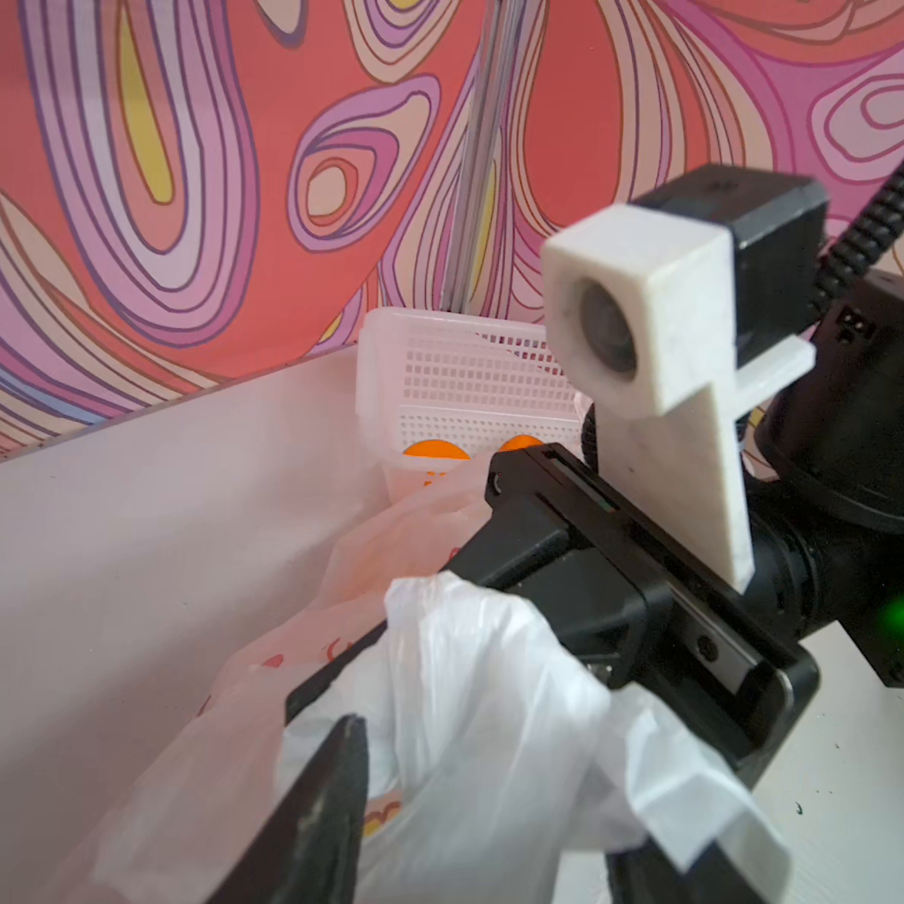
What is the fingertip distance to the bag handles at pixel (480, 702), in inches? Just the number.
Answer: 0.4
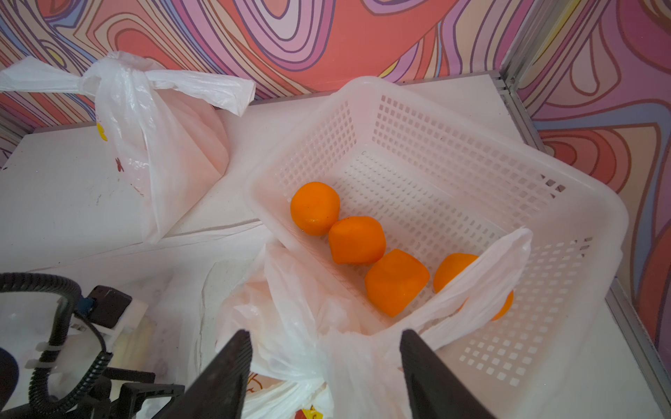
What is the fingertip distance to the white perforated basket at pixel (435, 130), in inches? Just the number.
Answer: 12.8
